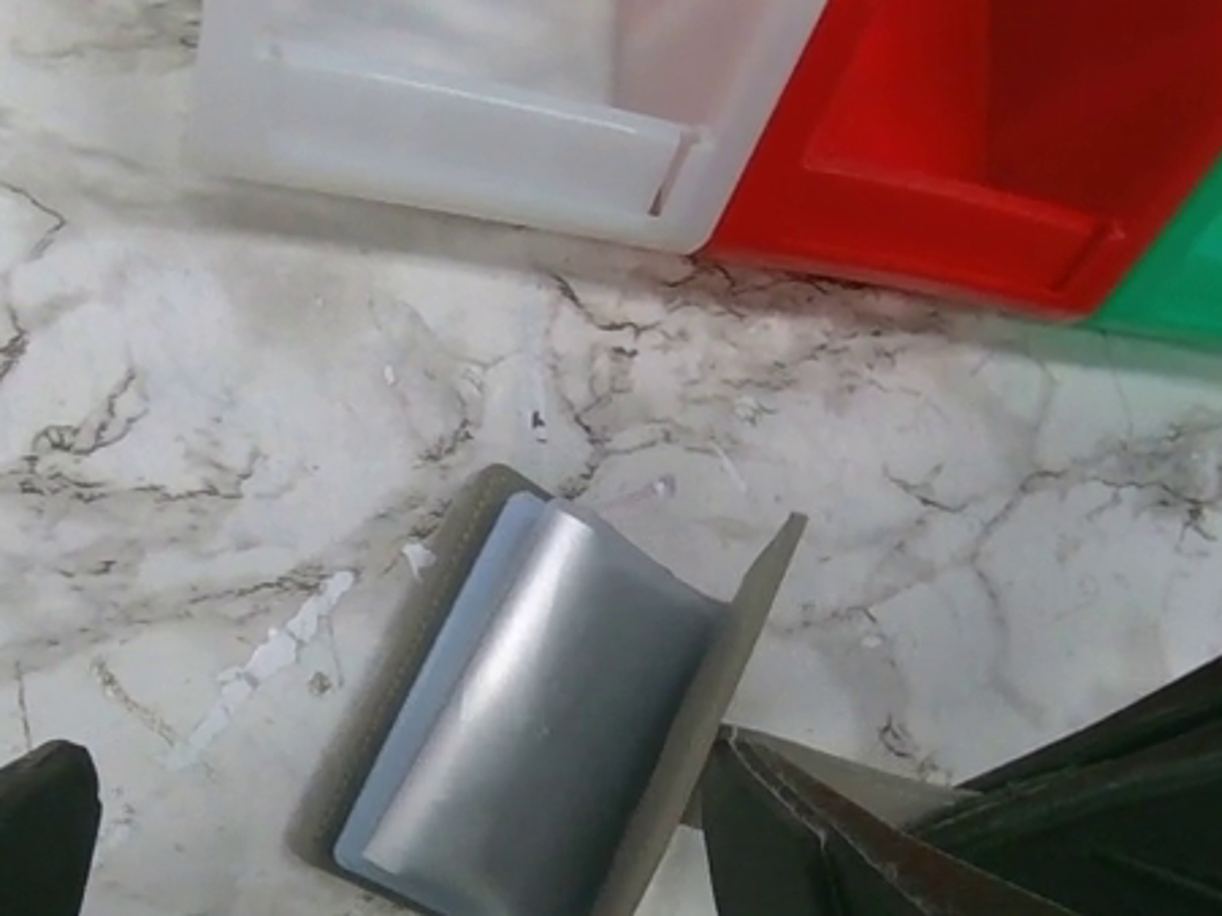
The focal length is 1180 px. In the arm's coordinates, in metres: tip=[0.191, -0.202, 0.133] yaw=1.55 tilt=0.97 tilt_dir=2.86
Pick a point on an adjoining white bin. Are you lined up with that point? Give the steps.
Adjoining white bin: pixel (375, 93)
Spot straight below the gripper: (231, 730)
Offset right in the image ≈ 0.017 m
Offset up in the image ≈ 0.127 m
Image right, in the arm's axes = (cos(yaw), sin(yaw)) = (cos(1.55), sin(1.55)) = (0.021, 1.000)
Image up, in the arm's axes = (-sin(yaw), cos(yaw)) = (-1.000, 0.021)
Move = offset right × image right + offset up × image up = 0.017 × (0.021, 1.000) + 0.127 × (-1.000, 0.021) = (-0.127, 0.020) m
New position = tip + move = (0.191, -0.202) + (-0.127, 0.020) = (0.064, -0.182) m
Length of the move = √((-0.127)² + 0.020²) = 0.129 m
Lined up (within 0.02 m)? 0.129 ≥ 0.02, so no
